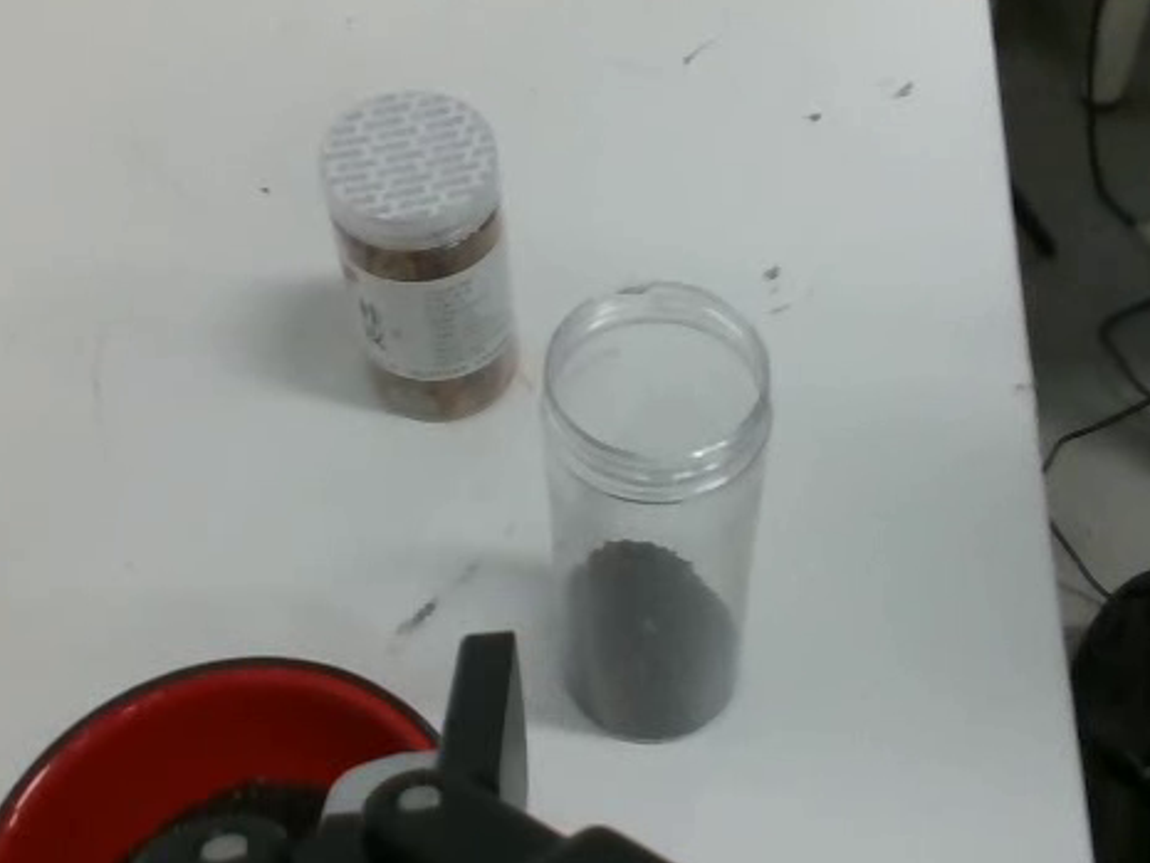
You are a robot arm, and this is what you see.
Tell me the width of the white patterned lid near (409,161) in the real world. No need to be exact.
Close to 6 centimetres.

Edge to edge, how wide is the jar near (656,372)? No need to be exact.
Maybe 6 centimetres.

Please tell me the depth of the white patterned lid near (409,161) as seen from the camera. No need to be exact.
Close to 52 centimetres.

